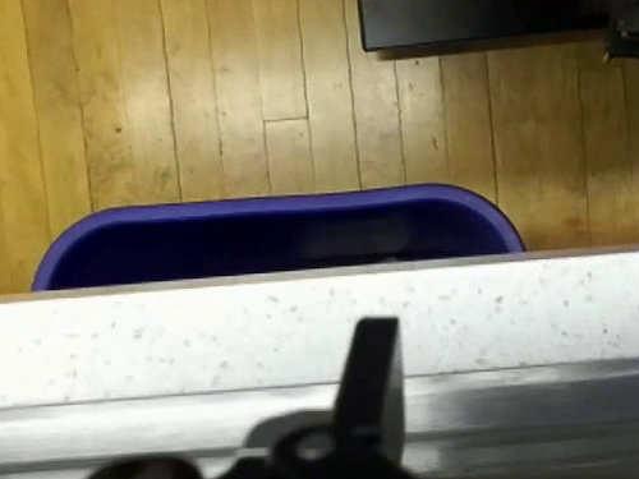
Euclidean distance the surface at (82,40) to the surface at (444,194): 0.735 m.
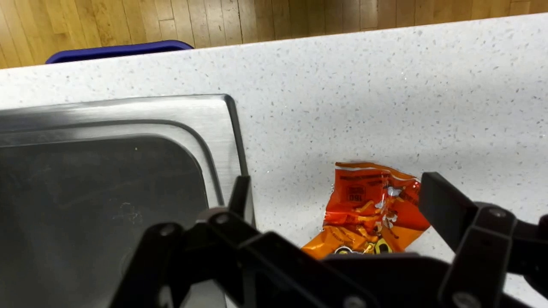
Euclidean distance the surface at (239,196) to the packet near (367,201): 0.189 m.
